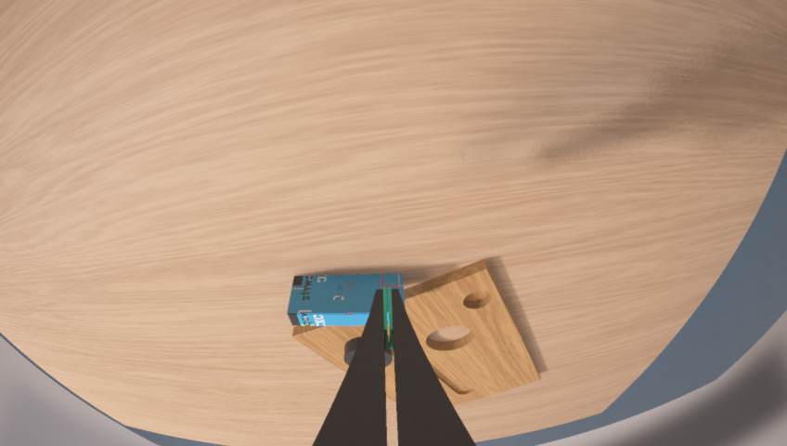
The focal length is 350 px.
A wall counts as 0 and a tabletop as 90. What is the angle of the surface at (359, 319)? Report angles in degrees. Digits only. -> 89
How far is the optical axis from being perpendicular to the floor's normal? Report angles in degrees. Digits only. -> 49
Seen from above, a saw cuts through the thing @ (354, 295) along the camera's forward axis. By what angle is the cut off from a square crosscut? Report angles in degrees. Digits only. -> 1
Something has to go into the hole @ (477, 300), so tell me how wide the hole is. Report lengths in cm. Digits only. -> 1.9
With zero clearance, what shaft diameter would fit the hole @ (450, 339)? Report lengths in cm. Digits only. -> 3.7
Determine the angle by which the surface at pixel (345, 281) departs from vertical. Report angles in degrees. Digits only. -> 0
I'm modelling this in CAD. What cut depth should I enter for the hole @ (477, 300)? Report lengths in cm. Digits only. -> 0.7
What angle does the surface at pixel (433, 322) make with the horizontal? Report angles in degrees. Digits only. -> 0
